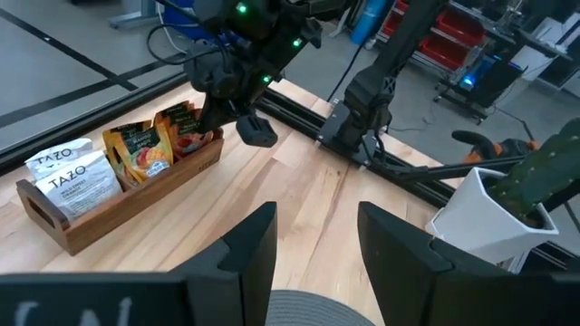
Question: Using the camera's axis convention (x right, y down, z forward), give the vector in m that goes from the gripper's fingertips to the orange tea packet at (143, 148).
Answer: (-0.204, -0.041, 0.271)

